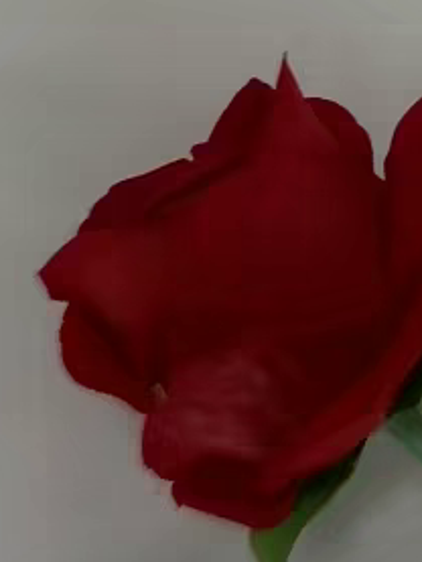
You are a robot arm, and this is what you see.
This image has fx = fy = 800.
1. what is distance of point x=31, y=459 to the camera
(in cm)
Somewhere near 17.9 cm.
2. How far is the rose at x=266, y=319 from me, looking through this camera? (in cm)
Maybe 12.9 cm.
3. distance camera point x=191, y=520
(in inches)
Looks like 7.2 in.
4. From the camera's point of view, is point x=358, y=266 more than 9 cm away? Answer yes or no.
Yes
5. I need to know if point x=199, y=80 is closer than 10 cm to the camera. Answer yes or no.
No
